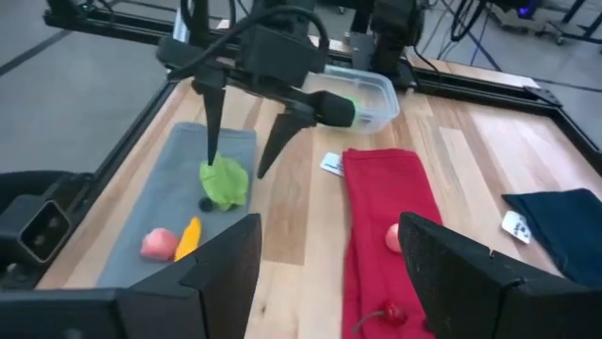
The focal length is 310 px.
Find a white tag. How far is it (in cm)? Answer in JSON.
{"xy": [514, 226], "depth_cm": 39.8}
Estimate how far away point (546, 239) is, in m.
0.386
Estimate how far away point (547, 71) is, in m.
3.178
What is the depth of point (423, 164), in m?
0.460
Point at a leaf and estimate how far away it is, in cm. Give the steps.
Position in the image: (224, 177)
Edge pixels: (206, 192), (244, 171)
Apparent size = √((244 − 206)² + (192 − 171)²) = 43 px
True size ≈ 4.8 cm
Distance from the camera = focal length × true size ÷ apparent size = 310 × 4.8 ÷ 43 = 34.6 cm
